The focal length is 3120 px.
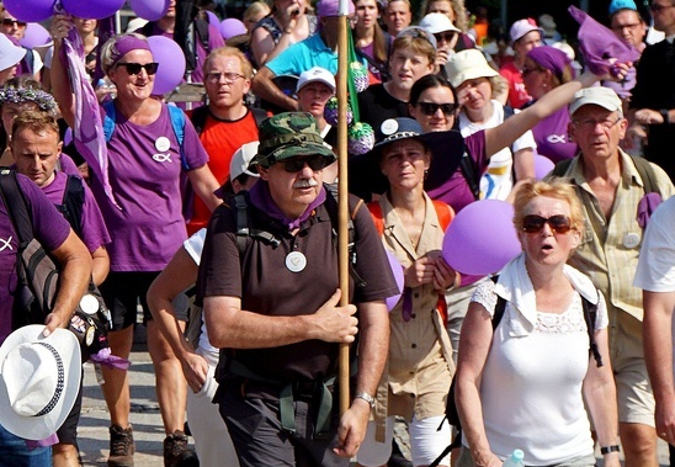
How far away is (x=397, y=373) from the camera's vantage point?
42.2 ft

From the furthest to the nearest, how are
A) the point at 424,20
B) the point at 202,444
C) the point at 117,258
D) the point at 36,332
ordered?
the point at 424,20 → the point at 117,258 → the point at 202,444 → the point at 36,332

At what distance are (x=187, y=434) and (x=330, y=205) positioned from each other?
21.7 ft

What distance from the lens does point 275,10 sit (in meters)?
21.7

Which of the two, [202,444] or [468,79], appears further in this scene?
[468,79]

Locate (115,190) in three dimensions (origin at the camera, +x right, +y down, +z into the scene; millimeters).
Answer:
(-1113, -216, 15634)

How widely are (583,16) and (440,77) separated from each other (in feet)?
3.19

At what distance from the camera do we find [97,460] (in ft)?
53.3

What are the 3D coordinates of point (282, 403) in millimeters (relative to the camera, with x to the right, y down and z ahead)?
(-184, 572, 10507)

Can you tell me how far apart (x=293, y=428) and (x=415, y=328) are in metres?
2.52

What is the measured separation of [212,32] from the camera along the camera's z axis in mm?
22392

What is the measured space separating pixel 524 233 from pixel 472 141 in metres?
3.98

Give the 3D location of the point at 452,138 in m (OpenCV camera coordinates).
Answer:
(0.50, -0.41, 13.58)

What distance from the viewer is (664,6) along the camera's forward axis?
1788 centimetres

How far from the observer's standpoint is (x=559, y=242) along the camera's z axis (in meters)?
10.5

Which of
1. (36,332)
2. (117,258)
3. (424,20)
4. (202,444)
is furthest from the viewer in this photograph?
(424,20)

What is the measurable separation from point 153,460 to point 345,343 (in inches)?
235

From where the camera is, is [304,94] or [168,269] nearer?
[168,269]

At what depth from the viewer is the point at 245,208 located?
34.7 ft

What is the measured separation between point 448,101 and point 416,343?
1734mm

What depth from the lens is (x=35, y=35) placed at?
23.2 m

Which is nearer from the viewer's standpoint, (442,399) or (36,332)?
(36,332)

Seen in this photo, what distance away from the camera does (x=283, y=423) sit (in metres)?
10.5
